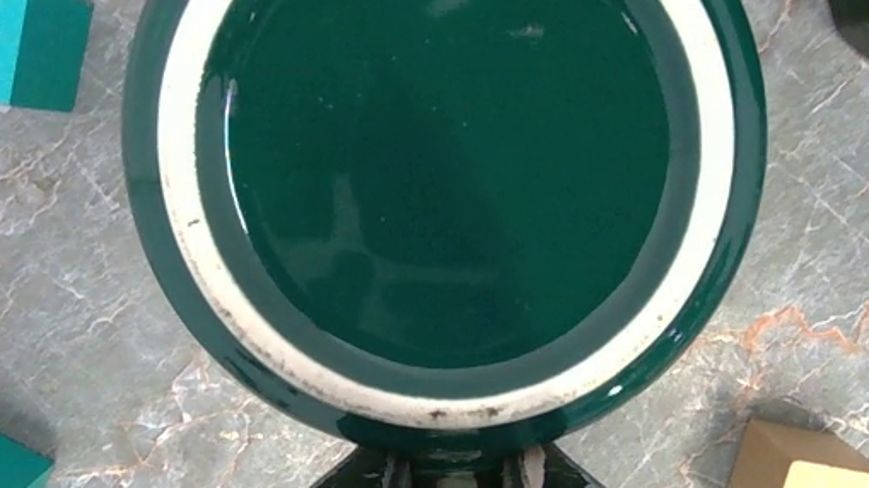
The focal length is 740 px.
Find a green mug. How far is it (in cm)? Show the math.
Location: (444, 116)
Edge pixels: (128, 185), (760, 185)
Size in the image = 760 − 128 = 632 px
Real size ≈ 8.0 cm
Distance from the camera = focal length × real size ÷ size in the image = 740 × 8.0 ÷ 632 = 9.4 cm
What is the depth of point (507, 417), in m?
0.097
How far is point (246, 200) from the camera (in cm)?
9.7
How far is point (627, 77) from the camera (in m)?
0.093
